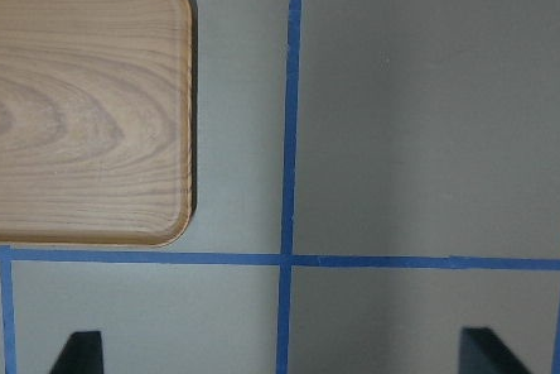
For the TCP to aim directly at the wooden tray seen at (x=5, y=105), the required in-plane correction is 19.8 cm left and 4.6 cm up.
Along the gripper's pointing direction, the wooden tray lies ahead of the fingertips by 32.6 cm.
